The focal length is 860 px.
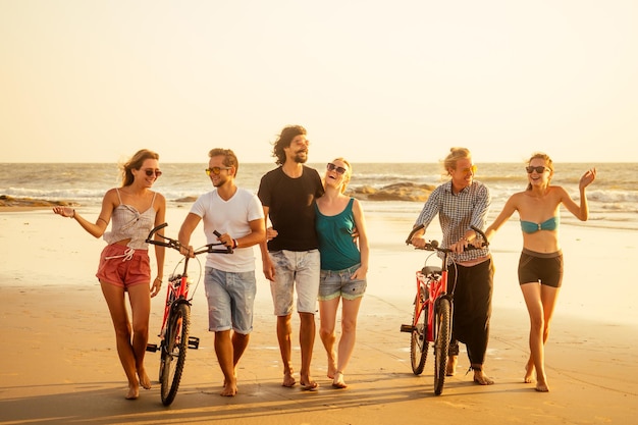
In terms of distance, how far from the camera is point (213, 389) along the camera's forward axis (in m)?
6.32

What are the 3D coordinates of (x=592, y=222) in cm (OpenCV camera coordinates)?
(800, 30, 2502)

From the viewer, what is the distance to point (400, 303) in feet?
33.9

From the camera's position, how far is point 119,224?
6.16 meters

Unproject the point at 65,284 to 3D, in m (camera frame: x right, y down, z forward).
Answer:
(-3.37, 0.96, 11.39)

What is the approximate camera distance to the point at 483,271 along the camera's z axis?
22.9 ft

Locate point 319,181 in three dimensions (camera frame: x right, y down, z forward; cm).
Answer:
(0, -24, 679)

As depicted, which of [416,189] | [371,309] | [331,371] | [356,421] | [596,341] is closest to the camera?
[356,421]

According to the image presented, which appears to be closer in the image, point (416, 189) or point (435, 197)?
point (435, 197)

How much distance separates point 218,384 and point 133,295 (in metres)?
1.00

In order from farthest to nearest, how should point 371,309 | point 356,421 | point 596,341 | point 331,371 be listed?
point 371,309
point 596,341
point 331,371
point 356,421

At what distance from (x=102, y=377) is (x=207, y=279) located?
1.26 metres

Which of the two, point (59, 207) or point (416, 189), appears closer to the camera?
point (59, 207)

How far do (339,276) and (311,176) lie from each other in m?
0.81

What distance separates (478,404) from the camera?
605 centimetres

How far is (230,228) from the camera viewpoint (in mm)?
6172

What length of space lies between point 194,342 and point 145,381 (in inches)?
20.6

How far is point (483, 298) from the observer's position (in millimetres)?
6953

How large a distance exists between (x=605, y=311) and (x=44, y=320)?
20.3 feet

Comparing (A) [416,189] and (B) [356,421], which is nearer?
(B) [356,421]

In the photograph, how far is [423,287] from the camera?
6.91 m

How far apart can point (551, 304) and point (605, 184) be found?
164 feet

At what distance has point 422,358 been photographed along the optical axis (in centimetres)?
676
